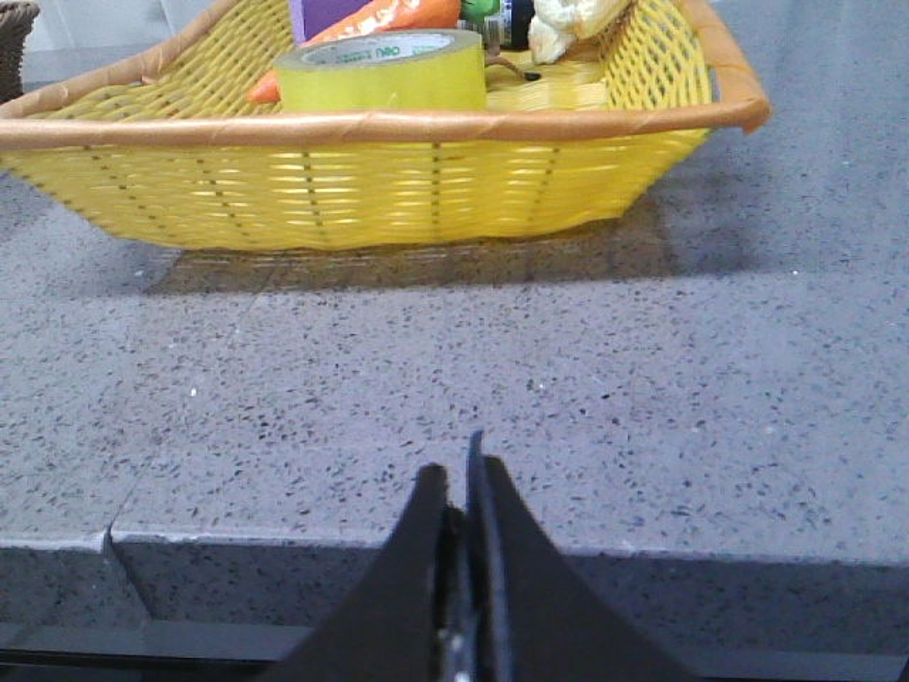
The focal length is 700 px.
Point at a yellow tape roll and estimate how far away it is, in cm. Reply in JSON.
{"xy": [384, 71], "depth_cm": 32.6}
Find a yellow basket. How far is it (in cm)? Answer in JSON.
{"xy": [357, 178], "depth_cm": 25.6}
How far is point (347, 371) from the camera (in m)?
0.236
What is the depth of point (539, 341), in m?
0.240
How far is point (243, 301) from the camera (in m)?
0.280
